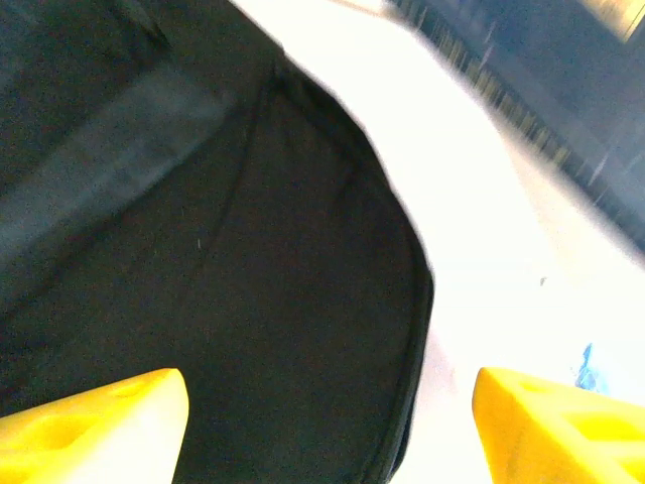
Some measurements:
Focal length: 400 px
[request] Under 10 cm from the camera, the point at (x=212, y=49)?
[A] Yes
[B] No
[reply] B
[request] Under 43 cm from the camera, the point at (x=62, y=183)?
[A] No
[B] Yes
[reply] B
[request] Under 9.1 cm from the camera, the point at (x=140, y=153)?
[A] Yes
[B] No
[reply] B
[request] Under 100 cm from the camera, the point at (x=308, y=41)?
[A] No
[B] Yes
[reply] B
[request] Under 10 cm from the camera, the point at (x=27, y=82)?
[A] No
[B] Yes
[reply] A
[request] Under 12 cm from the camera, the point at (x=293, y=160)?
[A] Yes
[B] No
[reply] B
